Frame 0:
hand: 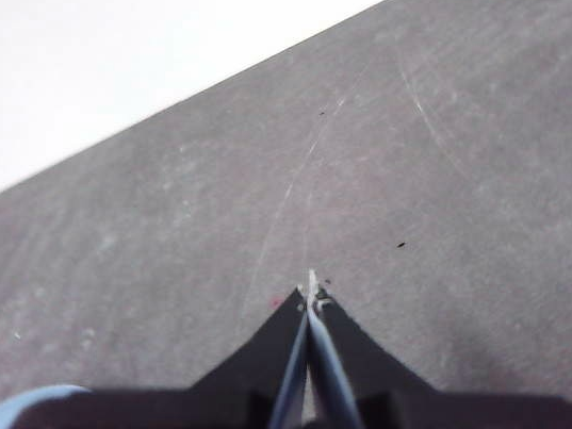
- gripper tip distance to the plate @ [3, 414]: 27.3 cm.
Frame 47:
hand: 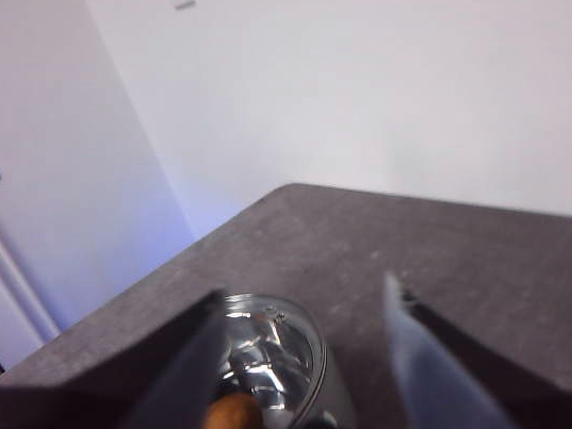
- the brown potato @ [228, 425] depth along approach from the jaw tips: 24.3 cm.
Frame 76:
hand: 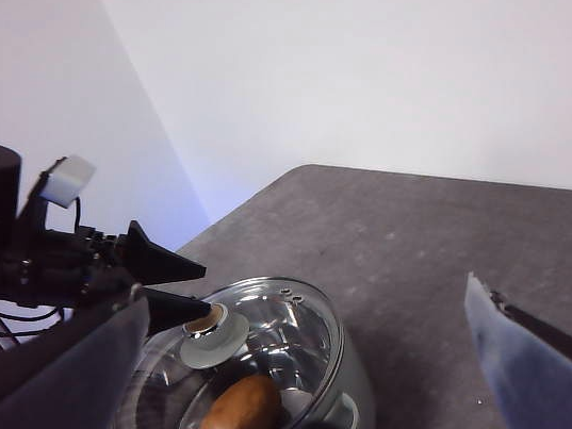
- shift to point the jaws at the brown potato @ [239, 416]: Left by 6.6 cm and down by 28.3 cm.
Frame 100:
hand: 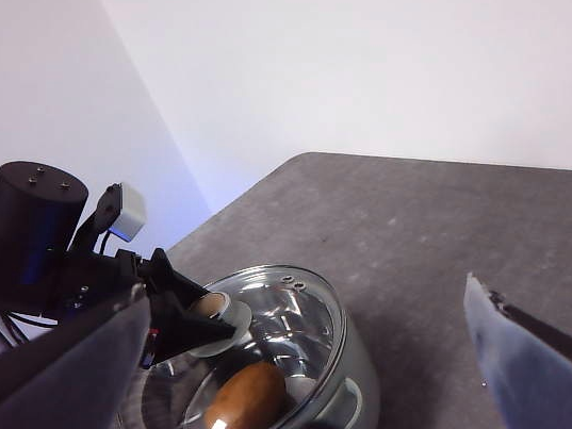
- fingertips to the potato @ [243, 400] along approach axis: 25.0 cm.
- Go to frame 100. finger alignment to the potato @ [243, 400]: Left by 6.4 cm and down by 27.1 cm.
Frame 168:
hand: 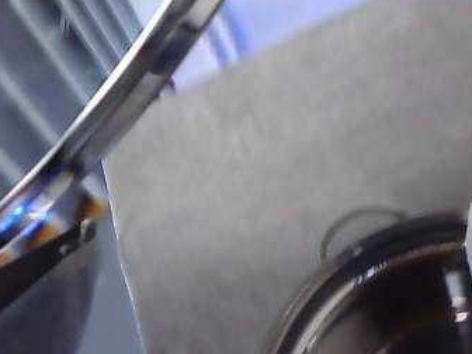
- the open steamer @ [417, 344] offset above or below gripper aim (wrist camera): Down by 22.0 cm.
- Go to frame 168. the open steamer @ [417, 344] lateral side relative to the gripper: Right.
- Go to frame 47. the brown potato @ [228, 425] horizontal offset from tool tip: Left by 7.8 cm.
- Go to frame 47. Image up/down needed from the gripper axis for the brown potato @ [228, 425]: Down.
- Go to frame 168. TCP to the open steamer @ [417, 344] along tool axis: 22.1 cm.
